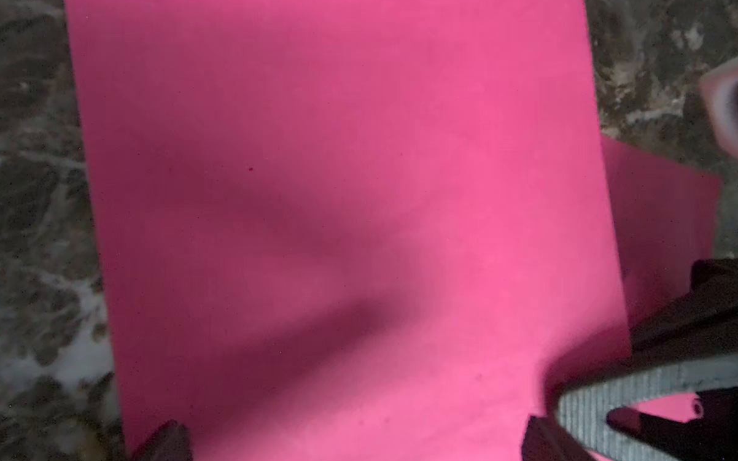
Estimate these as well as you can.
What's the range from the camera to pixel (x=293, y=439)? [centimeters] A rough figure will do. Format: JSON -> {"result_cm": 11}
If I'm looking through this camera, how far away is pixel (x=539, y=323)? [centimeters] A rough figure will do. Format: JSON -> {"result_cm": 14}
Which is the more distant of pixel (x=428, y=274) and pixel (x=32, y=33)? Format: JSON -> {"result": "pixel (x=428, y=274)"}
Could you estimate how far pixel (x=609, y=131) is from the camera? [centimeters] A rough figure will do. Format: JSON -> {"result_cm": 17}
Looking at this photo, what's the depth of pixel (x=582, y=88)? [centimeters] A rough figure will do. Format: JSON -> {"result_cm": 15}
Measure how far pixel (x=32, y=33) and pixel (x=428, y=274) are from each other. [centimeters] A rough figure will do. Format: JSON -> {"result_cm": 11}
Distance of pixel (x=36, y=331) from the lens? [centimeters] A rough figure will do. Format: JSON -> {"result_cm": 9}
